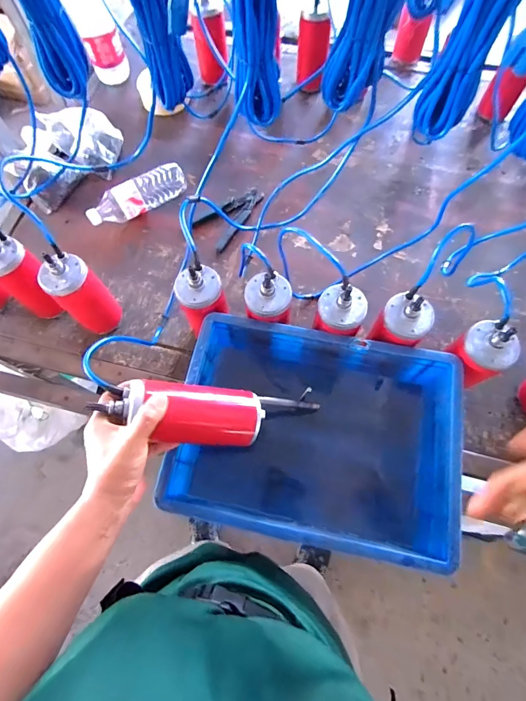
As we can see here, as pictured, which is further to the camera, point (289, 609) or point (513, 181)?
point (513, 181)

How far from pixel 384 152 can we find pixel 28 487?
1.692 m

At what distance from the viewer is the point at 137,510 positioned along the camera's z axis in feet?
4.352

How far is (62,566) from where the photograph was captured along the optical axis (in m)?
0.362

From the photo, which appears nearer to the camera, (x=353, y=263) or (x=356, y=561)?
(x=353, y=263)

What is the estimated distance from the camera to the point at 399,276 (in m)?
0.757

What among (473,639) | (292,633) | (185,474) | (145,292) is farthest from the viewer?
(473,639)

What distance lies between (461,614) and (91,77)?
196.6cm

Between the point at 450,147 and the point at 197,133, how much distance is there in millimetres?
616

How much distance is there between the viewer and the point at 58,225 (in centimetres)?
83.4

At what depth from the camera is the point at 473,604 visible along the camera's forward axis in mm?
1214

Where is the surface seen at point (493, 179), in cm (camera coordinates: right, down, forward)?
(54.2, -40.2, 86.4)

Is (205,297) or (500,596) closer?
(205,297)

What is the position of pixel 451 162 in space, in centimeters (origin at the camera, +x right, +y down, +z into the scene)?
(44.4, -44.2, 86.7)

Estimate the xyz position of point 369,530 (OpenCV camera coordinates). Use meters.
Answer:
(0.179, 0.301, 0.616)

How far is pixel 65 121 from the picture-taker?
81.8 centimetres

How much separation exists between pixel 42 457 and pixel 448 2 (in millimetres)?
1757

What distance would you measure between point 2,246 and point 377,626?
1488 millimetres

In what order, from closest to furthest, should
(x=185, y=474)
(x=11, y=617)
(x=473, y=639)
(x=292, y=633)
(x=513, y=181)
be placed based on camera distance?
1. (x=11, y=617)
2. (x=292, y=633)
3. (x=185, y=474)
4. (x=513, y=181)
5. (x=473, y=639)

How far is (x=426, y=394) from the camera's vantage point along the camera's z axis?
603mm

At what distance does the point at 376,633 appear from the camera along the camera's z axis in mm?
1216

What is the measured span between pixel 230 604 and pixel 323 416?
32.5cm

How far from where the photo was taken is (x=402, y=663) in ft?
3.902
